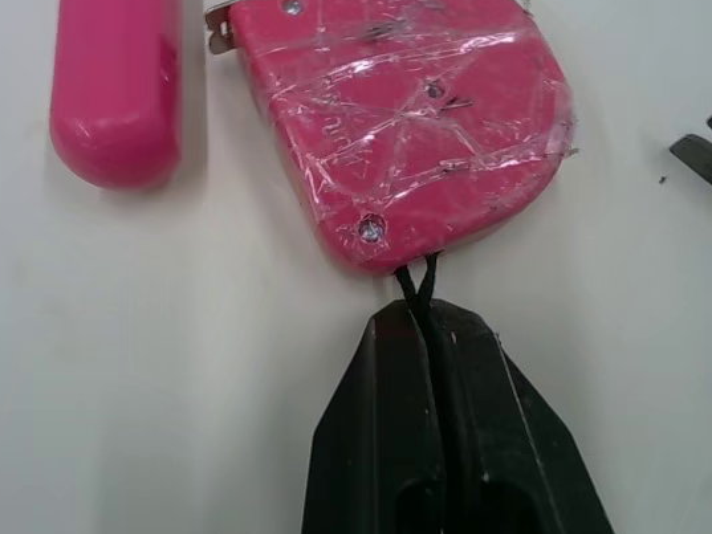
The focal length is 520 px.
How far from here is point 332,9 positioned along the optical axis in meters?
0.099

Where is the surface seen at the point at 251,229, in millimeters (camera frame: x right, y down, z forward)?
(-21, -7, 105)

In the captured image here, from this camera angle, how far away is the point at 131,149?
0.089 meters

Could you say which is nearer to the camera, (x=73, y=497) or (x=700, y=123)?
(x=73, y=497)

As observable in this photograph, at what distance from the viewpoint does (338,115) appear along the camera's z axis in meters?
0.094

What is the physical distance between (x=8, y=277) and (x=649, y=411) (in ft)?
0.412

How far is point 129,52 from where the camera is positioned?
0.297 ft

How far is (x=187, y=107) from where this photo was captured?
0.362 feet

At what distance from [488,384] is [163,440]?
60 millimetres

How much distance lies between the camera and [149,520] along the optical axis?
9.1 centimetres

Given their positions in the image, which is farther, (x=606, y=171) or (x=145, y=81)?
(x=606, y=171)

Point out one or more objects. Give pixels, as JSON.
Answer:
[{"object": "thin black cord", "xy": [428, 277]}]

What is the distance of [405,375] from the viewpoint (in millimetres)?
71

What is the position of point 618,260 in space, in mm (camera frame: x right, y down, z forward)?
(56, -1, 108)

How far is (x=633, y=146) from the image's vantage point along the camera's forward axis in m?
0.114

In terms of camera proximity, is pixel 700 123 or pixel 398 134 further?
pixel 700 123

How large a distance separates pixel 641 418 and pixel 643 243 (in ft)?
0.120
